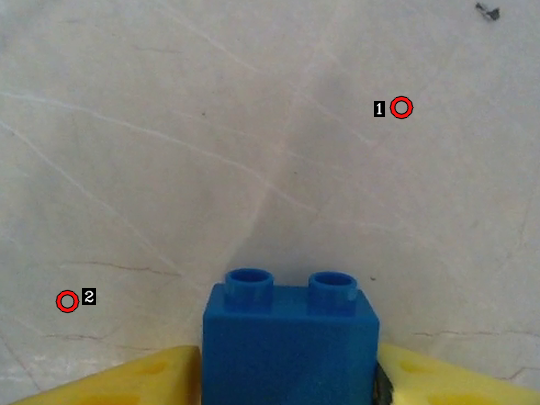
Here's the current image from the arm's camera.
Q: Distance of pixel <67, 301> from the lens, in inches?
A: 3.6 inches
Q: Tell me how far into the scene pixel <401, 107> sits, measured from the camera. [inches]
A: 3.3 inches
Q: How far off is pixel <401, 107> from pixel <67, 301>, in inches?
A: 3.2 inches
